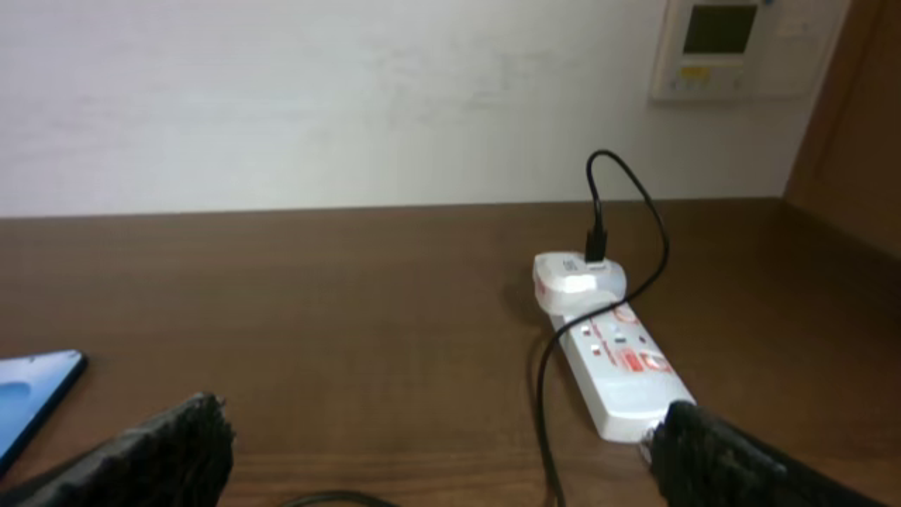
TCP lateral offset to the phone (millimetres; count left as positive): +299
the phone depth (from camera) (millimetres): 330
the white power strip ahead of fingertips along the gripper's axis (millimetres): 172
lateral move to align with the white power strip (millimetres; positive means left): -120
